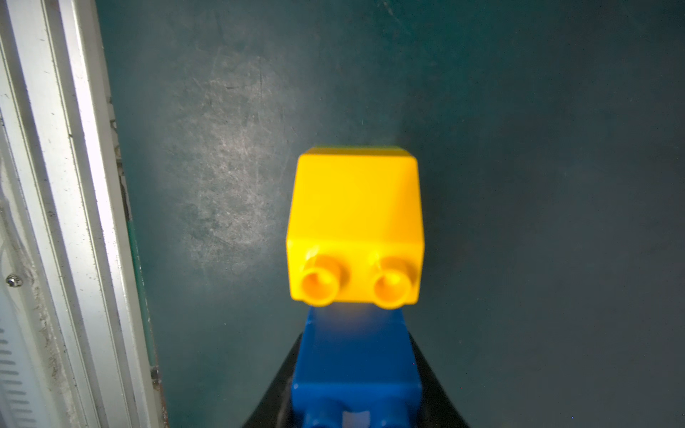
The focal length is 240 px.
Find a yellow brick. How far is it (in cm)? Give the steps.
Location: (355, 226)
Endpoints: (288, 228), (422, 228)
Size in pixels = 422 - 288 = 134 px
Actual size ≈ 4.2 cm
Depth = focal length · actual size / size in pixels = 240 · 4.2 / 134 = 7.5 cm
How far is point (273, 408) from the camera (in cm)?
6.5
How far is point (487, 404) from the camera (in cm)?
24.0
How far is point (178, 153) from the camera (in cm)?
16.4
